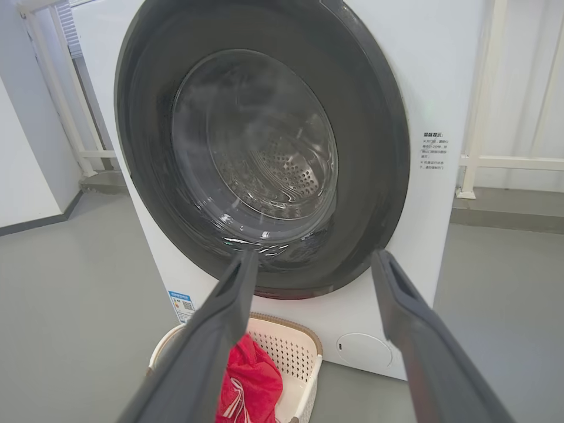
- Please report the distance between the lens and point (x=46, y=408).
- Somewhere near 0.592 meters.
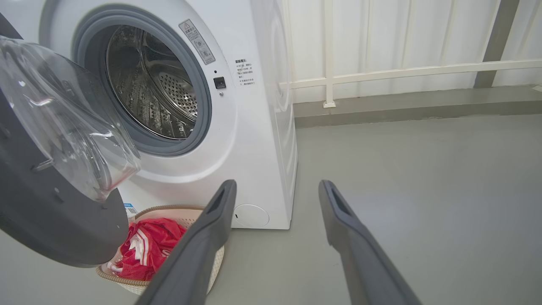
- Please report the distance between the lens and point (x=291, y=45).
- Somewhere near 1.078 meters.
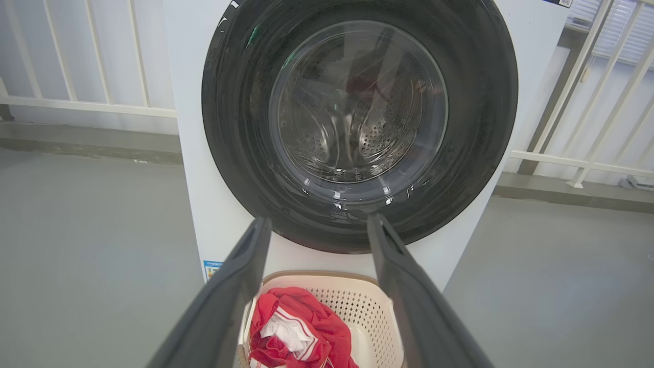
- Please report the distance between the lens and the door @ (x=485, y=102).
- Somewhere near 0.362 meters.
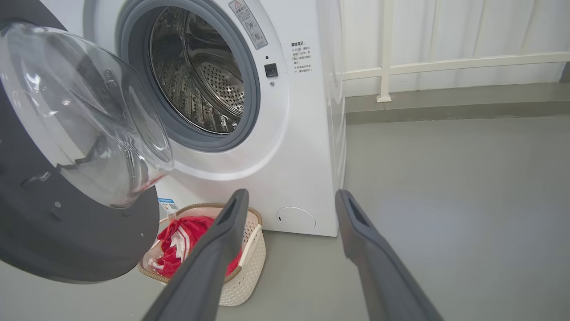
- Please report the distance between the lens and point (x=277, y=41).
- Somewhere near 0.349 meters.
